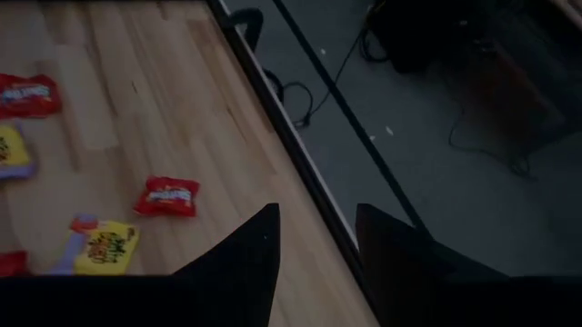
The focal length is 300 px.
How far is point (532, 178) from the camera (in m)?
2.323
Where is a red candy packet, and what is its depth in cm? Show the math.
Position in the image: (166, 199)
Edges: (141, 195), (193, 199)
Span in pixels = √((193 − 141)² + (199 − 195)²) = 52 px
Actual span ≈ 7.0 cm
Depth = focal length × actual span / span in pixels = 300 × 7.0 / 52 = 40.4 cm
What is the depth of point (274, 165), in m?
0.519
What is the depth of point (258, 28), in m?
0.662
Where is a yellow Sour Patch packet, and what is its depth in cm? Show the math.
Position in the image: (104, 259)
Edges: (86, 242), (129, 259)
Span in pixels = √((129 − 86)² + (259 − 242)²) = 46 px
Actual span ≈ 5.5 cm
Depth = focal length × actual span / span in pixels = 300 × 5.5 / 46 = 35.9 cm
